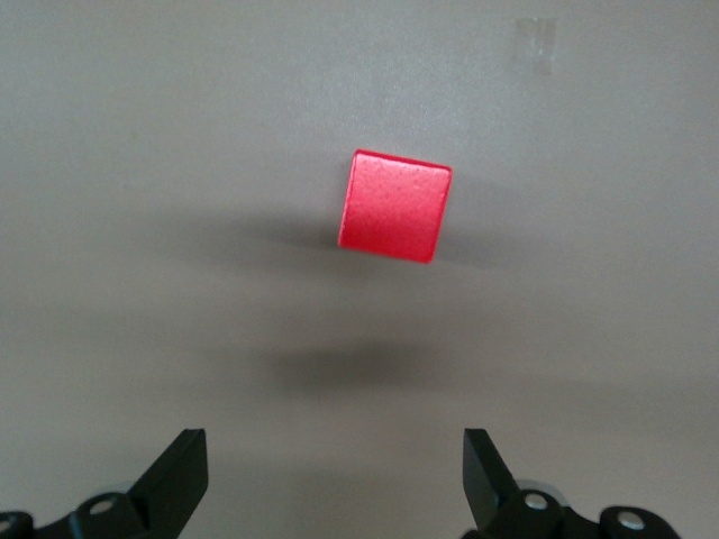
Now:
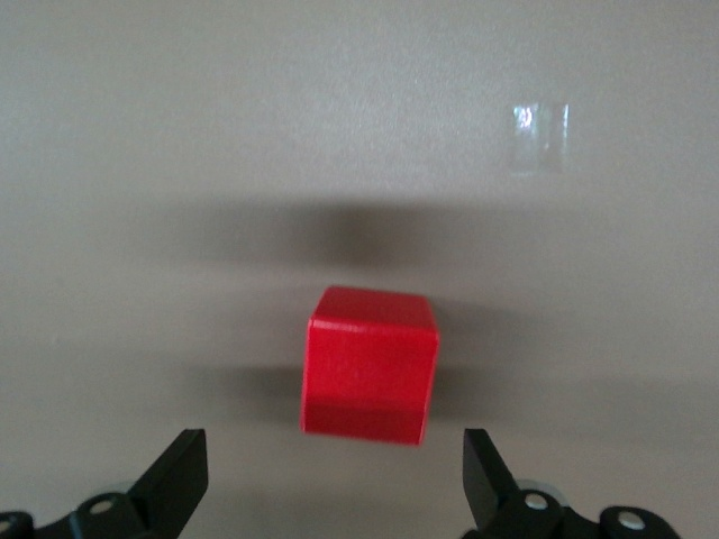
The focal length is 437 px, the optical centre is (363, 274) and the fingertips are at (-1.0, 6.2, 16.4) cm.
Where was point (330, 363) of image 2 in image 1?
[366, 189]
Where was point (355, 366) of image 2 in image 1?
[385, 193]
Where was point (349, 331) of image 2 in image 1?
[384, 164]
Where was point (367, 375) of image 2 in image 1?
[395, 201]
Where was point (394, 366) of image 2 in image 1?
[416, 195]
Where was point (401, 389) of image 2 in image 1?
[420, 213]
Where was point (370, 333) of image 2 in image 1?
[399, 166]
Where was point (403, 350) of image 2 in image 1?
[424, 183]
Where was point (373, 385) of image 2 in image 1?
[398, 209]
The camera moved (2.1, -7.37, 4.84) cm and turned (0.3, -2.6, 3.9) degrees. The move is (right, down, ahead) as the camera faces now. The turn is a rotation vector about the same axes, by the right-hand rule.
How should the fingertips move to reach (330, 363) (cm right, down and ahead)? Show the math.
Match in image 1: (366, 189)
Lens distortion: small
Corrected for the turn = (366, 189) rotated by (-0.3, 2.6, -3.9) degrees = (380, 191)
Shift in y = 191 - 363 = -172 px
Pixels from centre = 191 - 274 = -83 px
Depth = (focal length · move down - pixels from centre · move ahead) / shift = (437 · (-7.37) - (-83) · 4.84) / (-172) = (-3220.69 - (-401.72)) / (-172) = -2818.97 / (-172) = 16.4 cm
Right of the camera = (x - centre x) · depth / focal length = (330 - 363) · 16.4 / 437 = -1.2 cm
Down from the camera = (y - centre y) · depth / focal length = (363 - 274) · 16.4 / 437 = 3.3 cm
Offset = (right, down, depth) - fingertips = (-1.2, 3.3, 16.4) - (-1.0, 6.2, 16.4) = (-0.2, -2.9, 0.0) cm
Between the fingers? no
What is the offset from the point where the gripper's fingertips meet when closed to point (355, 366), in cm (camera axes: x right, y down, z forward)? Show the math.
Match in image 1: (385, 193)
Lens distortion: small
Corrected for the turn = (385, 193) rotated by (-0.3, 2.6, -3.9) degrees = (399, 193)
Shift in y = 193 - 366 = -173 px
Pixels from centre = 193 - 274 = -81 px
Depth = (focal length · move down - pixels from centre · move ahead) / shift = (437 · (-7.37) - (-81) · 4.84) / (-173) = (-3220.69 - (-392.04)) / (-173) = -2828.65 / (-173) = 16.4 cm
Right of the camera = (x - centre x) · depth / focal length = (355 - 363) · 16.4 / 437 = -0.3 cm
Down from the camera = (y - centre y) · depth / focal length = (366 - 274) · 16.4 / 437 = 3.5 cm
Offset = (right, down, depth) - fingertips = (-0.3, 3.5, 16.4) - (-1.0, 6.2, 16.4) = (0.7, -2.7, 0.0) cm
Between the fingers? no
